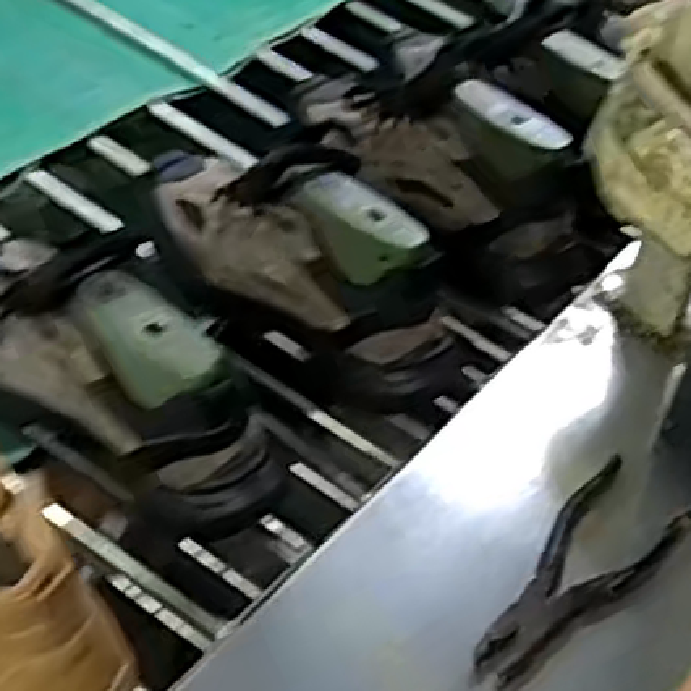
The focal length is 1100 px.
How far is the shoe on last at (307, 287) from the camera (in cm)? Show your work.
Edges: (157, 172), (459, 377)
Physical span: about 26.9 cm
Apparent span = sqrt((459 - 157)^2 + (377 - 172)^2) = 365 px
Depth = focal length * physical span / apparent span = 1100 * 26.9 / 365 = 81.1 cm
